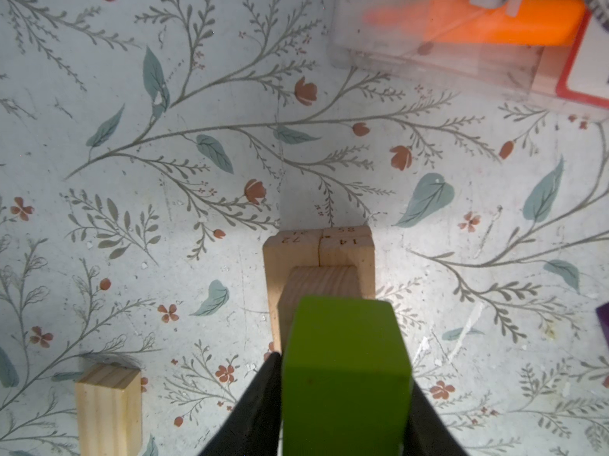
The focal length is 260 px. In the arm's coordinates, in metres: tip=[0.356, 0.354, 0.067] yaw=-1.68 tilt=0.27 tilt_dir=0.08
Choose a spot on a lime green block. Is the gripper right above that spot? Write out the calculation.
Lime green block: at (346, 385)
Where the gripper would land: (337, 290)
Error right in the picture ≈ 0.005 m
Error up in the picture ≈ 0.021 m (measured in the arm's xy plane; from this camera angle, the point appears below the landing spot)
Picture right, in the arm's axes = (cos(yaw), sin(yaw)) = (cos(-1.68), sin(-1.68)) = (-0.109, -0.994)
Picture up, in the arm's axes = (-sin(yaw), cos(yaw)) = (0.994, -0.109)
Move = error right × picture right + error up × picture up = 0.005 × (-0.109, -0.994) + 0.021 × (0.994, -0.109) = (0.020, -0.007) m
Target = tip + move = (0.356, 0.354) + (0.020, -0.007) = (0.376, 0.347) m
Distance to move = √(0.020² + (-0.007)²) = 0.021 m
Lined up (within 0.02 m)? 0.021 ≥ 0.02, so no
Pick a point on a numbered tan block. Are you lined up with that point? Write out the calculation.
Numbered tan block: at (109, 389)
Where the gripper would land: (337, 290)
Error right in the picture ≈ -0.131 m
Error up in the picture ≈ -0.054 m
Picture right, in the arm's axes = (cos(yaw), sin(yaw)) = (cos(-1.68), sin(-1.68)) = (-0.109, -0.994)
Picture up, in the arm's axes = (-sin(yaw), cos(yaw)) = (0.994, -0.109)
Move = error right × picture right + error up × picture up = -0.131 × (-0.109, -0.994) + (-0.054) × (0.994, -0.109) = (-0.039, 0.136) m
Target = tip + move = (0.356, 0.354) + (-0.039, 0.136) = (0.317, 0.490) m
Distance to move = √((-0.039)² + 0.136²) = 0.141 m
Lined up (within 0.02 m)? 0.141 ≥ 0.02, so no
